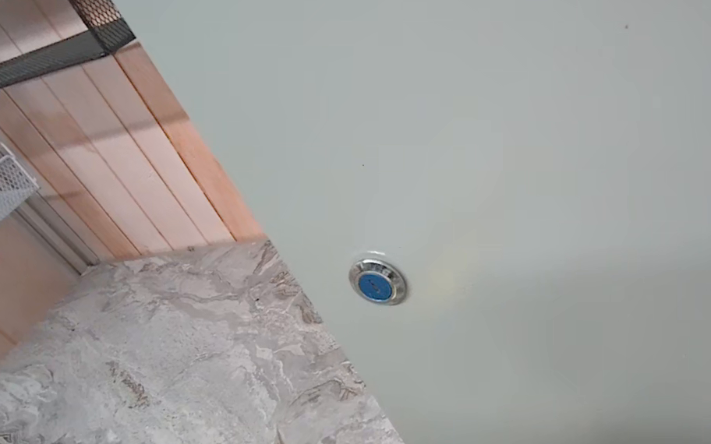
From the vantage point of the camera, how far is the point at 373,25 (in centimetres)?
16.7

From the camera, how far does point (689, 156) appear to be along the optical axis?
0.150m

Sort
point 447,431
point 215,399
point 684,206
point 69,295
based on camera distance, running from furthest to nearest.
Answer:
point 69,295, point 215,399, point 447,431, point 684,206

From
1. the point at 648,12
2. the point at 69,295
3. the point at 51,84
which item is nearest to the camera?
the point at 648,12

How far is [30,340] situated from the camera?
2.548ft

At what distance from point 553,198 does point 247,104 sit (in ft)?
0.366

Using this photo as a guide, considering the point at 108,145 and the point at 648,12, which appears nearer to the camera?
the point at 648,12

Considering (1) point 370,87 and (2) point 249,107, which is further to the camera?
(2) point 249,107

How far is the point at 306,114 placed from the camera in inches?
7.72

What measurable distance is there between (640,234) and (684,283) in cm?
2.9

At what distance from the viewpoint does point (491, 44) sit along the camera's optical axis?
0.512 ft

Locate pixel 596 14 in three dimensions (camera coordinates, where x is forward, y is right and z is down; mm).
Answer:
(140, 65, -53)

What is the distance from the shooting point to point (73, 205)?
87.9cm

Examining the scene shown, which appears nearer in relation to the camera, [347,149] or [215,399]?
[347,149]

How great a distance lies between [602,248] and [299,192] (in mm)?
120

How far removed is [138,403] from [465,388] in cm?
41.3

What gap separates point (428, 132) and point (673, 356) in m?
0.139

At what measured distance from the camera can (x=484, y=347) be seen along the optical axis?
9.41 inches

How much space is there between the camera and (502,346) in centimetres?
23.4

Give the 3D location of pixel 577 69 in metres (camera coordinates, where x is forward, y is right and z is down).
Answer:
(0.150, 0.065, -0.042)

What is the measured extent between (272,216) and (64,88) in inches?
24.17

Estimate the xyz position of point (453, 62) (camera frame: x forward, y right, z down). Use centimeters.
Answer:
(16.4, 3.1, -4.5)

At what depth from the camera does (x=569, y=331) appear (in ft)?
0.698
